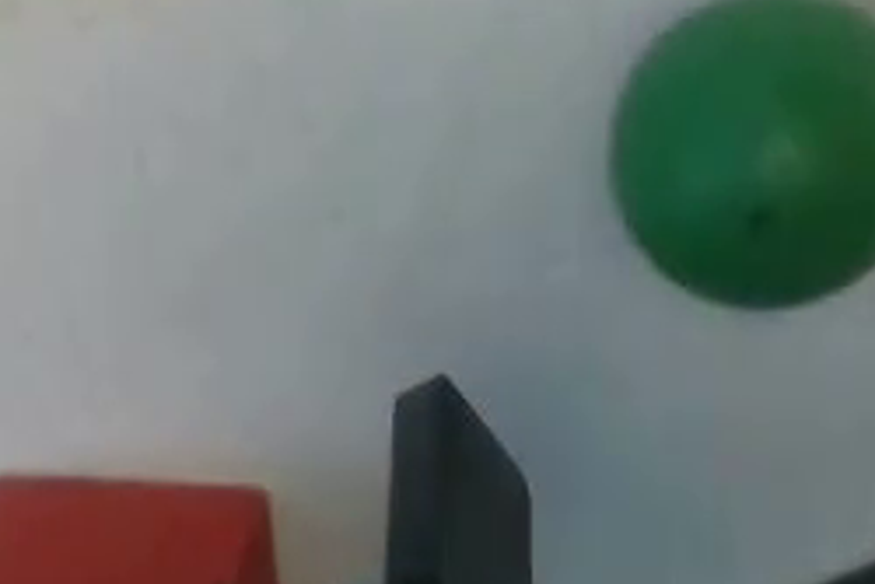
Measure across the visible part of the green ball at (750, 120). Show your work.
Real span: about 4.1 cm
Edges: (679, 26), (864, 272)
Apparent span = sqrt((864 - 679)^2 + (272 - 26)^2) = 308 px
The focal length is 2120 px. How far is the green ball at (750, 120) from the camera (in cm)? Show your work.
Distance = focal length * real span / apparent span = 2120 * 4.1 / 308 = 28.2 cm
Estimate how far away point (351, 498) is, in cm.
36.7
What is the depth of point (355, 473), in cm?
36.4
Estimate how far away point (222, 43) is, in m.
0.318
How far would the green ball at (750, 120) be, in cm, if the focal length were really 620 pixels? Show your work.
Distance = focal length * real span / apparent span = 620 * 4.1 / 308 = 8.3 cm
